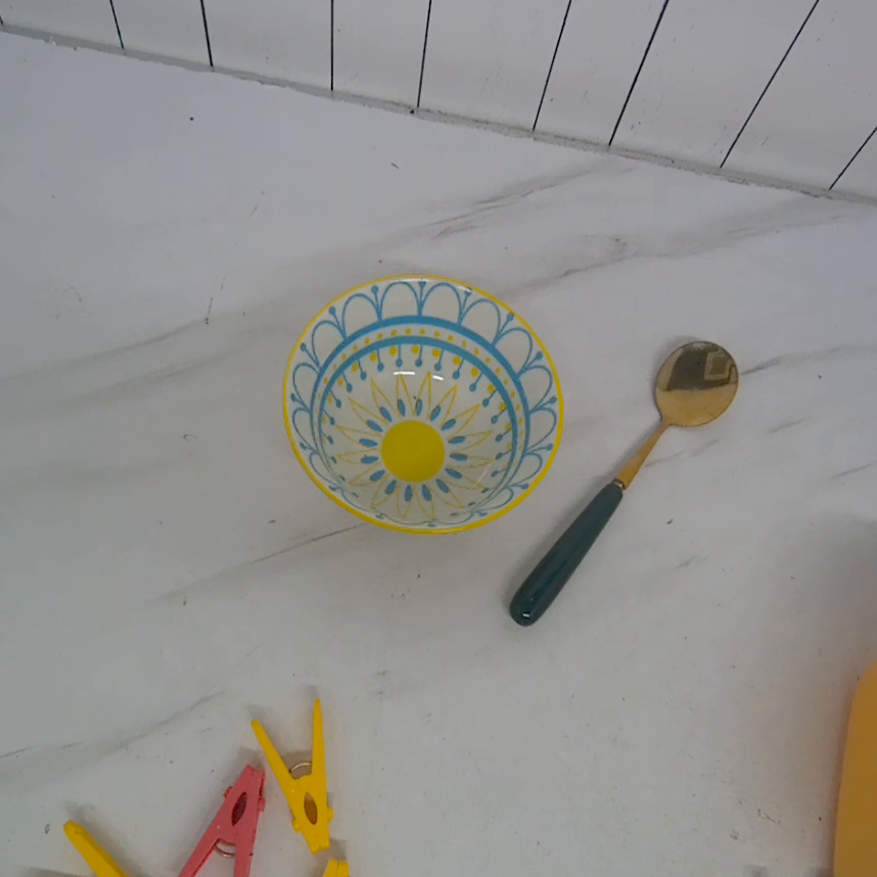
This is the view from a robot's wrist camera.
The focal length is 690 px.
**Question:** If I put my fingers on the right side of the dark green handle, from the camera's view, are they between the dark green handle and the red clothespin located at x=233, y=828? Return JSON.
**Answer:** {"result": "no"}

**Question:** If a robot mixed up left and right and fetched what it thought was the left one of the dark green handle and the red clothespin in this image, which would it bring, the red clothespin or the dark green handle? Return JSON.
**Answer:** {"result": "the dark green handle"}

